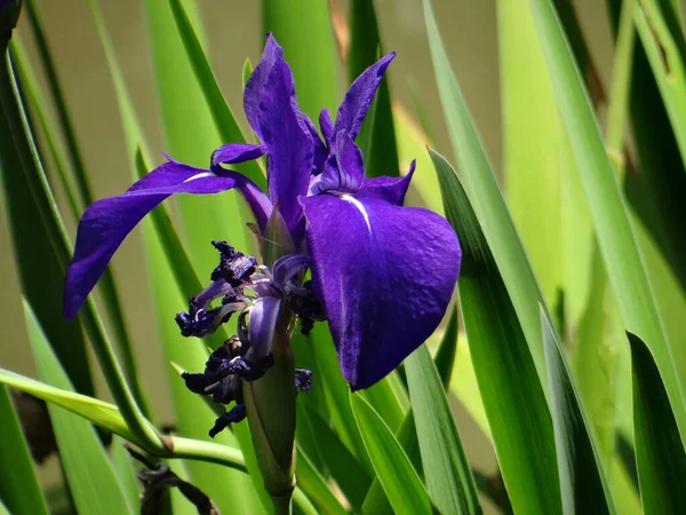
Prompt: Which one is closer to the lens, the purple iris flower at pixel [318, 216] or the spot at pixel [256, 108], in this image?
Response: In the comparison between the purple iris flower at pixel [318, 216] and the spot at pixel [256, 108], the closer to the camera is the purple iris flower at pixel [318, 216].

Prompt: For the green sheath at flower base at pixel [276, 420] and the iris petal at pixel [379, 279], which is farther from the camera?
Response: Of the green sheath at flower base at pixel [276, 420] and the iris petal at pixel [379, 279], the one sitting further away is the green sheath at flower base.

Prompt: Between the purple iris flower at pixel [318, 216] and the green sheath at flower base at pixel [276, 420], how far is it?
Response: From the green sheath at flower base at pixel [276, 420] to the purple iris flower at pixel [318, 216] it is 3.0 in.

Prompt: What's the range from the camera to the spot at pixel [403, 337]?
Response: The spot at pixel [403, 337] is at a depth of 10.5 in.

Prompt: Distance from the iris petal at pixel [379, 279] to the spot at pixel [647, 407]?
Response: The 3D distance between the spot at pixel [647, 407] and the iris petal at pixel [379, 279] comes to 6.2 in.

